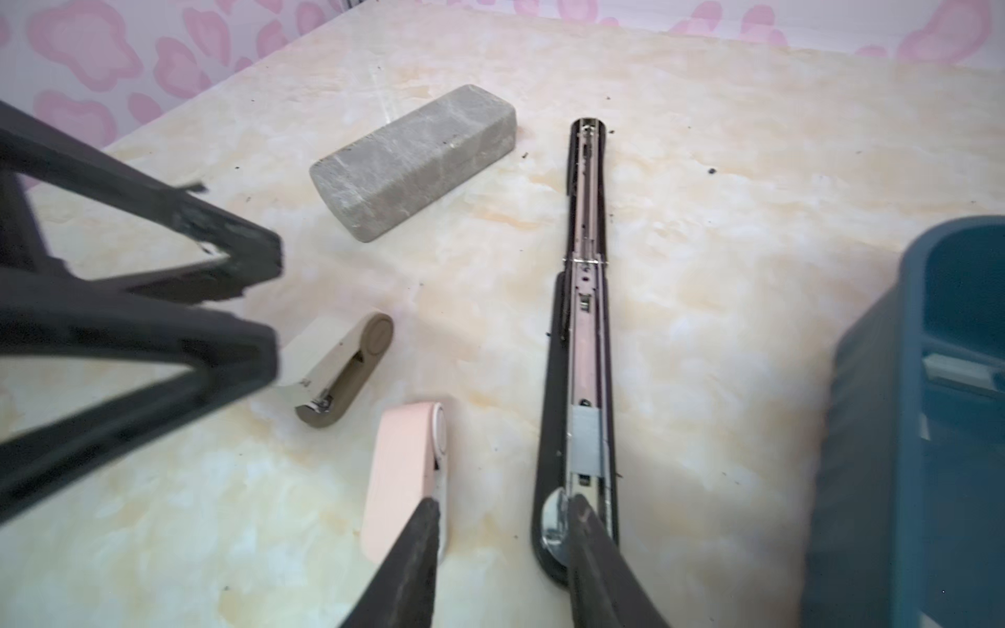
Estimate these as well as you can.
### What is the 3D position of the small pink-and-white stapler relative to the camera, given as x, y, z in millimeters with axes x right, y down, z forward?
-37, 53, 144

